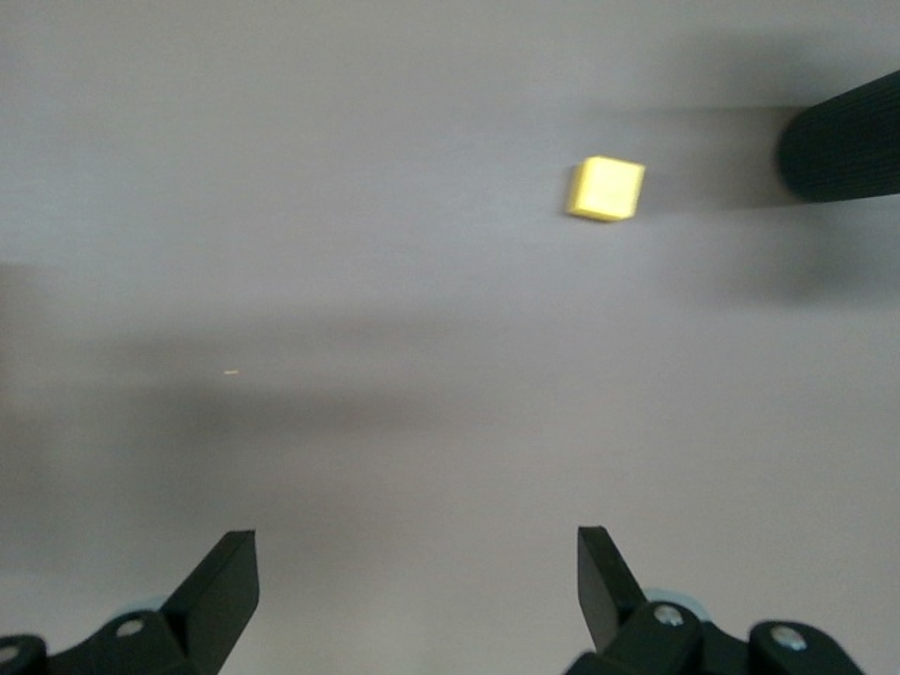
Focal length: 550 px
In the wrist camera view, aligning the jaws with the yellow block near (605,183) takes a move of 15.7 centimetres right and 16.5 centimetres up.
